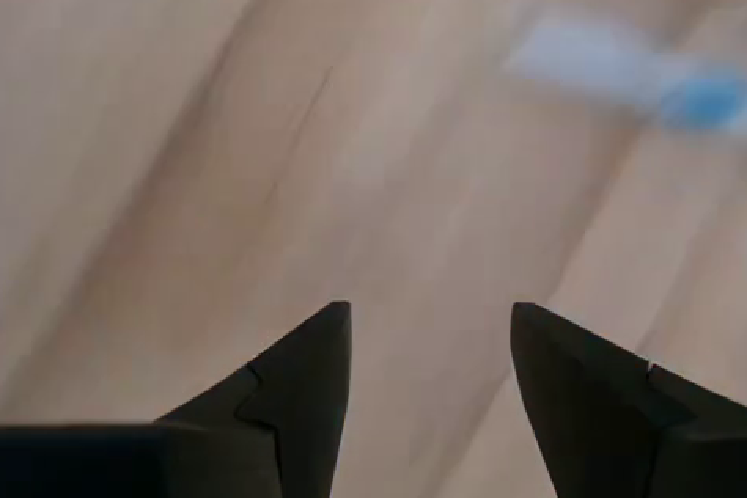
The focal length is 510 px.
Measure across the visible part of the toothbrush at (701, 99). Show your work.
Real size ≈ 2.9 cm
Edges: (691, 130), (714, 65)
Size in pixels = sqrt((714 - 691)^2 + (130 - 65)^2) = 69 px
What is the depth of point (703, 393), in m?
0.065
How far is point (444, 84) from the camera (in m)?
0.176
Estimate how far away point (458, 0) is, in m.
0.176
